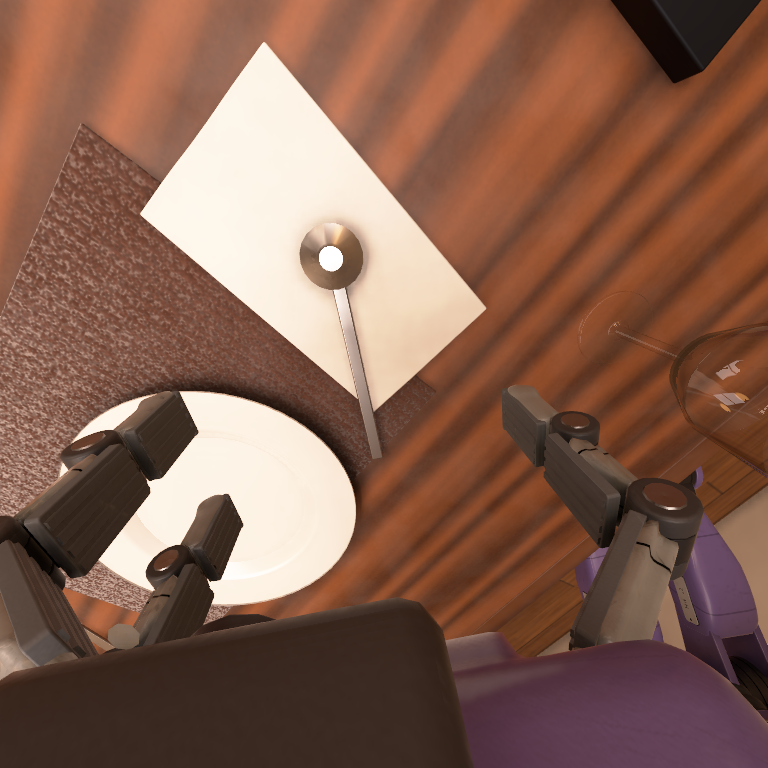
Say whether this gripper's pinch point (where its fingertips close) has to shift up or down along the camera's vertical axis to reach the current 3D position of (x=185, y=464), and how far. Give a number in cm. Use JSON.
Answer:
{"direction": "down", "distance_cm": 5.0}

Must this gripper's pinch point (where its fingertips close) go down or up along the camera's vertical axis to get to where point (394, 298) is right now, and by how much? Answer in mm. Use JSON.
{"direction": "up", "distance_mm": 89}

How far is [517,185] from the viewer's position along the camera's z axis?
0.798 ft

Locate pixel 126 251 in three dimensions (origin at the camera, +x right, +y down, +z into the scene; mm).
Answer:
(-178, -92, 238)

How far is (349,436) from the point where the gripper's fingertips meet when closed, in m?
0.168

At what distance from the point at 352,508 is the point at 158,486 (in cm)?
18.0

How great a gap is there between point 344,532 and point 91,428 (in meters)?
0.235

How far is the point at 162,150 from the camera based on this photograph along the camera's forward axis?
0.219 metres

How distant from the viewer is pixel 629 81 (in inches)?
8.77

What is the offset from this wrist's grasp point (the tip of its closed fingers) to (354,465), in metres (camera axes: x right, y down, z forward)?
(-0.017, 0.056, 0.179)

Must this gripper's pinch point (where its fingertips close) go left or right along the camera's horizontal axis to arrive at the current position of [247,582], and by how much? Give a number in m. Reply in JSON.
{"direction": "left", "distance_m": 0.134}

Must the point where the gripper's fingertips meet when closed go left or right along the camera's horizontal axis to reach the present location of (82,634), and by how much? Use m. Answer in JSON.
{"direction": "left", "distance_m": 0.047}

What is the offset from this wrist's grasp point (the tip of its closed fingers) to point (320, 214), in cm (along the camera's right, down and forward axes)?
(-3.2, -13.9, 8.5)

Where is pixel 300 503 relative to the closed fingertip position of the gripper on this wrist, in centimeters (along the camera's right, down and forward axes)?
(-7.1, 9.5, 18.7)

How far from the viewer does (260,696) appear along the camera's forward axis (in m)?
0.019

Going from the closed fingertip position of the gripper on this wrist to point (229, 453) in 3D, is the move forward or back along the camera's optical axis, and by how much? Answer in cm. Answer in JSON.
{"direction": "forward", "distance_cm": 15.6}

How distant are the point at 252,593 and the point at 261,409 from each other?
0.230 m

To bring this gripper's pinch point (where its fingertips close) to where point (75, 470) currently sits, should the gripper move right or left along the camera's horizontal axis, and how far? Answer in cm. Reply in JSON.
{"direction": "left", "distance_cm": 7.1}

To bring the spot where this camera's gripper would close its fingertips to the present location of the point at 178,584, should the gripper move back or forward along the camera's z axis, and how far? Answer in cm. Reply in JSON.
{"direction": "back", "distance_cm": 3.3}

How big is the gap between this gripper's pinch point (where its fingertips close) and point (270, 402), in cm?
16.8
